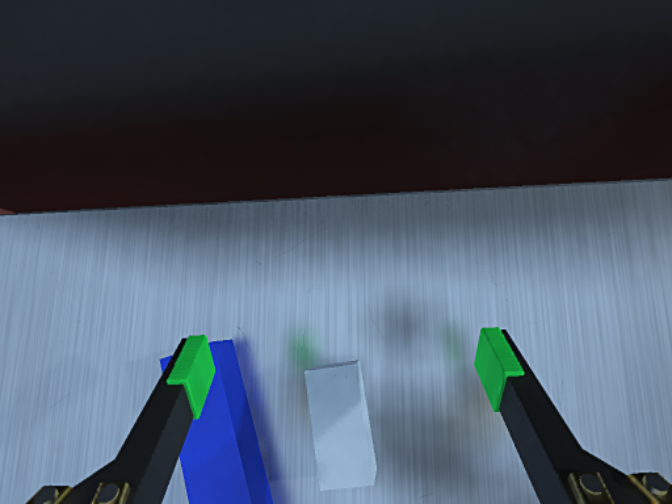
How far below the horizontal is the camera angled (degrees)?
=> 76
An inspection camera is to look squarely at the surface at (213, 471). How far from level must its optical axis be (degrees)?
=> 90
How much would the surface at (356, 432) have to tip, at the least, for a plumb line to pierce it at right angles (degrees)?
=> 0
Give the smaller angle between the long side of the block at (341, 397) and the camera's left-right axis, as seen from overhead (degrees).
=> 81
